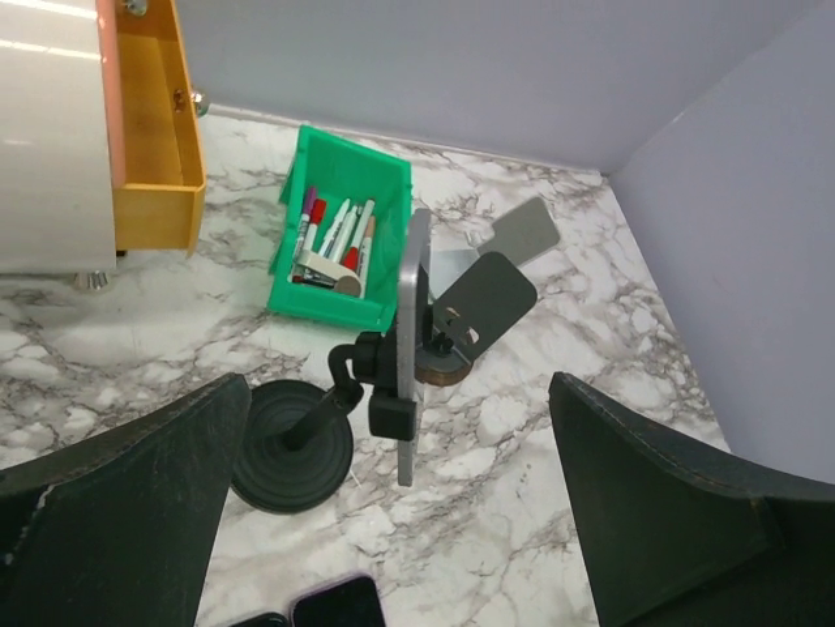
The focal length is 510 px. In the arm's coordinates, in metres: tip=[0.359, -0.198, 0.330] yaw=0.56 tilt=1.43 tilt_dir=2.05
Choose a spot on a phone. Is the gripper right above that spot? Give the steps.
Phone: pixel (349, 604)
Going straight down, the gripper lands at: (217, 529)
Gap right in the image ≈ 0.106 m
Gap up in the image ≈ -0.049 m
Image right, in the arm's axes = (cos(yaw), sin(yaw)) = (cos(0.56), sin(0.56)) = (0.847, 0.531)
Image up, in the arm's axes = (-sin(yaw), cos(yaw)) = (-0.531, 0.847)
Move = gap right · image right + gap up · image up = 0.106 · (0.847, 0.531) + (-0.049) · (-0.531, 0.847) = (0.116, 0.015) m
Target = tip + move = (0.359, -0.198) + (0.116, 0.015) = (0.475, -0.183) m
Length of the move = √(0.116² + 0.015²) = 0.117 m
Lined up (within 0.02 m)? 0.117 ≥ 0.02, so no
